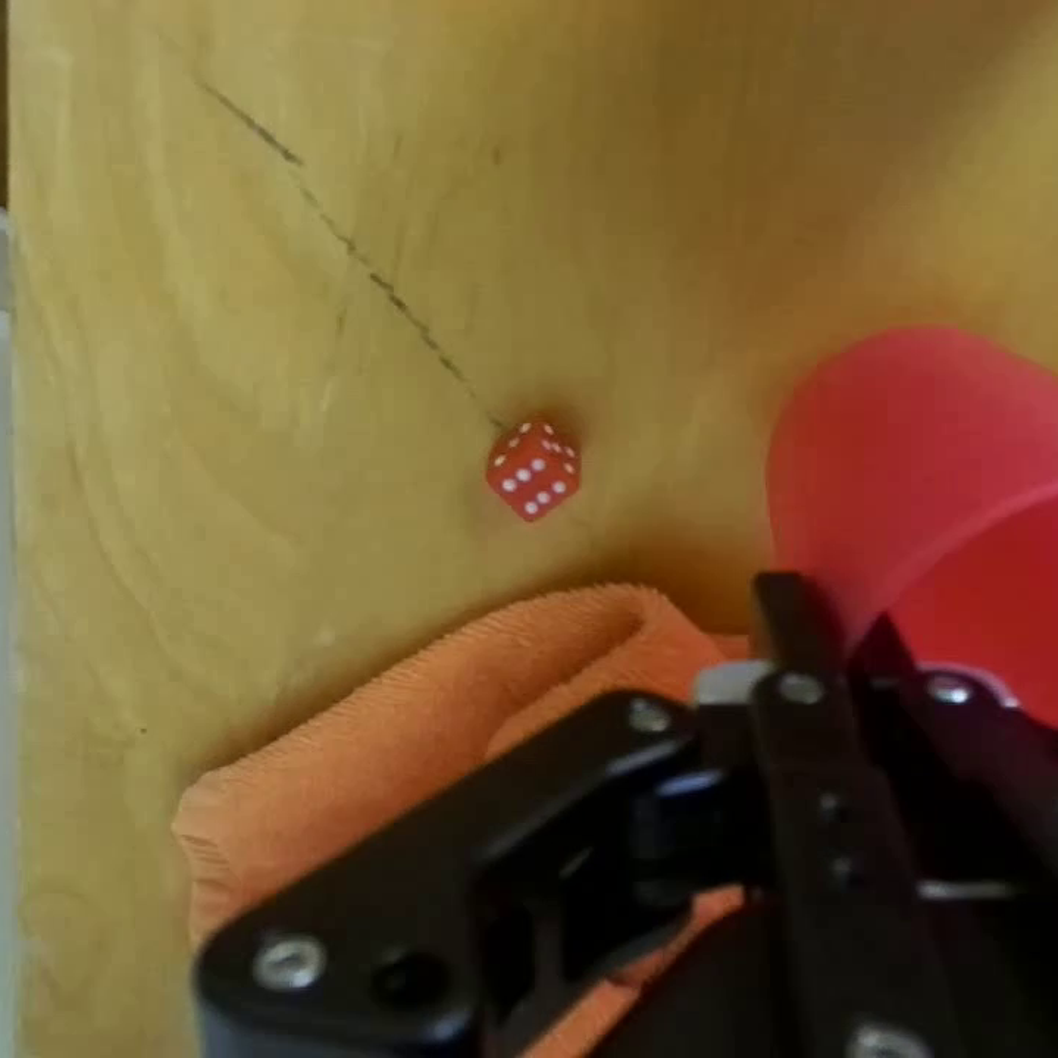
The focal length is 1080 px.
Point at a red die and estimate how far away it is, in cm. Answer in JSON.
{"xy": [534, 468], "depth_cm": 22.9}
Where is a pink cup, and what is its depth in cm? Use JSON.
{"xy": [960, 425], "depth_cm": 16.2}
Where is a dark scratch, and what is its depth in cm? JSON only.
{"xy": [393, 296], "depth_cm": 22.3}
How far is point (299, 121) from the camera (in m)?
0.204
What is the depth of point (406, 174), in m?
0.209
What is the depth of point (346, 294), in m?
0.223
